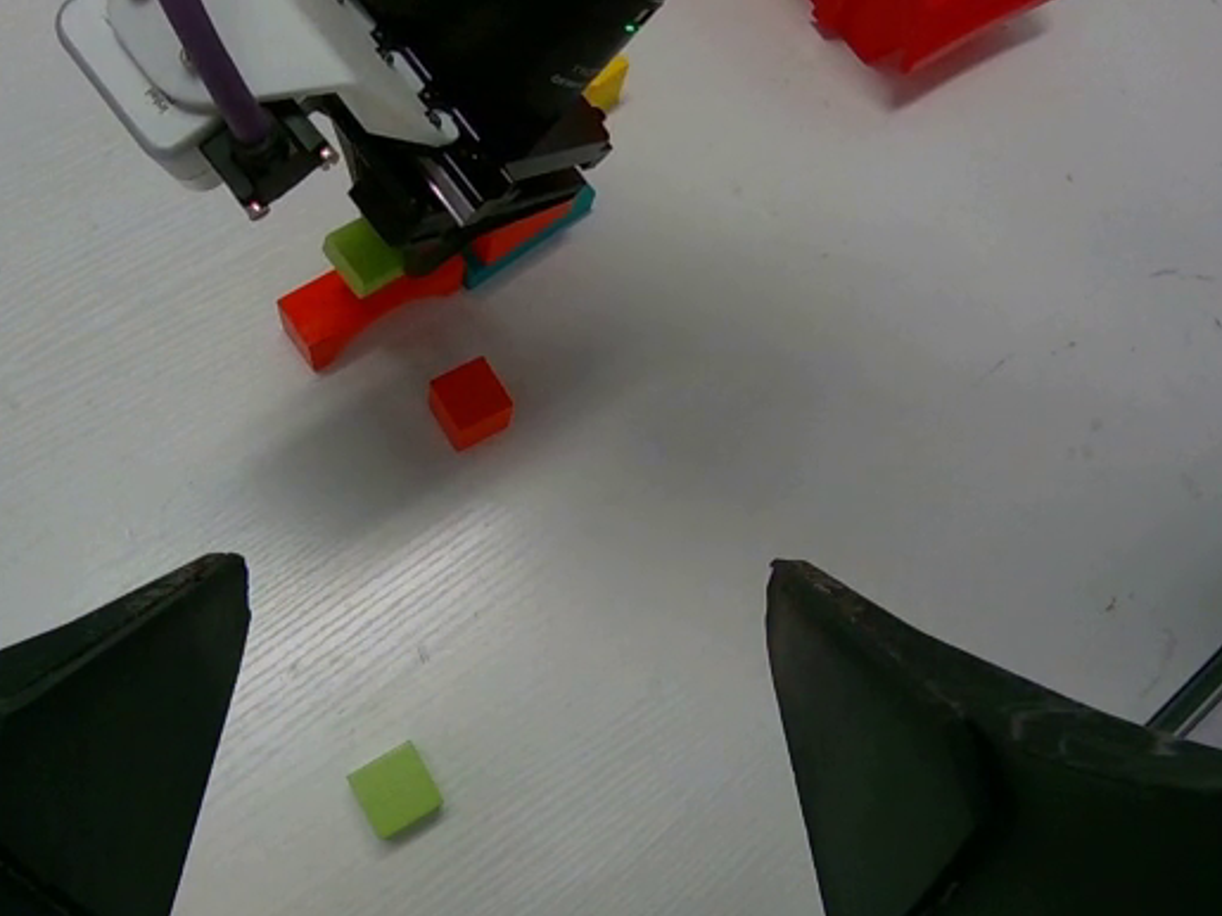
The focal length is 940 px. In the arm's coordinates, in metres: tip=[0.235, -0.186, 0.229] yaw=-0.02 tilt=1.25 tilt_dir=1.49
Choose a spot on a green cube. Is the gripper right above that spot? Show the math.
Green cube: at (397, 791)
Where the gripper would land: (427, 721)
Offset right in the picture ≈ -0.009 m
Offset up in the picture ≈ -0.026 m
Picture right, in the arm's axes = (cos(yaw), sin(yaw)) = (cos(-0.02), sin(-0.02)) = (1.000, -0.020)
Picture up, in the arm's axes = (-sin(yaw), cos(yaw)) = (0.020, 1.000)
Move = offset right × picture right + offset up × picture up = -0.009 × (1.000, -0.020) + (-0.026) × (0.020, 1.000) = (-0.010, -0.026) m
New position = tip + move = (0.235, -0.186) + (-0.010, -0.026) = (0.225, -0.212) m
Length of the move = √((-0.010)² + (-0.026)²) = 0.028 m
Lined up (within 0.02 m)? 0.028 ≥ 0.02, so no
